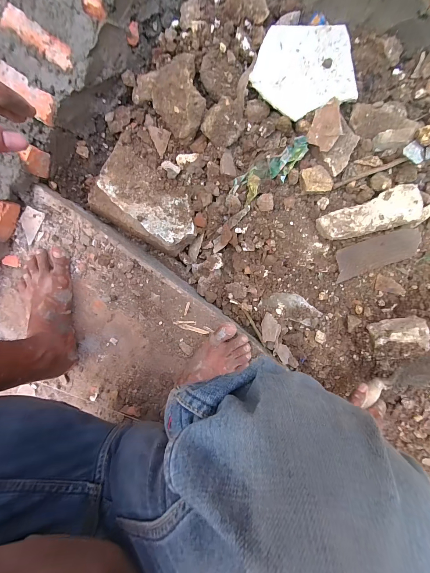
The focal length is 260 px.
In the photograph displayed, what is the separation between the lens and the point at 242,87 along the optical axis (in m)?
0.442

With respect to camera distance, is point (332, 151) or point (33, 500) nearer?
point (33, 500)

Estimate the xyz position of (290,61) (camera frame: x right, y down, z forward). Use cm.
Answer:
(12.7, -37.8, 43.5)

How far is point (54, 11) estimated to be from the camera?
0.363 m

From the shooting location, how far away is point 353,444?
0.122m

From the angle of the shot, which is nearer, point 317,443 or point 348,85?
point 317,443

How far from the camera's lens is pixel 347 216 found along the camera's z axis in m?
0.438

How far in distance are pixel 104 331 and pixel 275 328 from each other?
0.337 m

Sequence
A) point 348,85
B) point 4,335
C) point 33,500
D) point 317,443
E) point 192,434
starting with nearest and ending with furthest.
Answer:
point 317,443 < point 192,434 < point 33,500 < point 348,85 < point 4,335

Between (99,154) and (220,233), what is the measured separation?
11.00 inches

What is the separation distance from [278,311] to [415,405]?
0.340m

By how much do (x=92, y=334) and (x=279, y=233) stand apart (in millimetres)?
422

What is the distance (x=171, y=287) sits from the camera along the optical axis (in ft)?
1.615

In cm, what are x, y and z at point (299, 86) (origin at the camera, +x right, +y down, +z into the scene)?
(14.4, -34.0, 43.9)

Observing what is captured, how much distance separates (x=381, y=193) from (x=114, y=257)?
49.4 cm

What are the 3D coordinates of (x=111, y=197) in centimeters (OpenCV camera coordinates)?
(-18.7, -16.1, 46.5)

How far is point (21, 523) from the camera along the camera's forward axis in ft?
0.790

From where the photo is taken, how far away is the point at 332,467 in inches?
4.44

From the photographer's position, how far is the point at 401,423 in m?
0.548

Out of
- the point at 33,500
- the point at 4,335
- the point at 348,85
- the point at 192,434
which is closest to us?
the point at 192,434

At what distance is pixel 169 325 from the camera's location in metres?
0.504

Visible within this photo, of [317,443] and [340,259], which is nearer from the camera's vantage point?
[317,443]

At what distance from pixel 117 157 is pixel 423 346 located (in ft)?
2.119
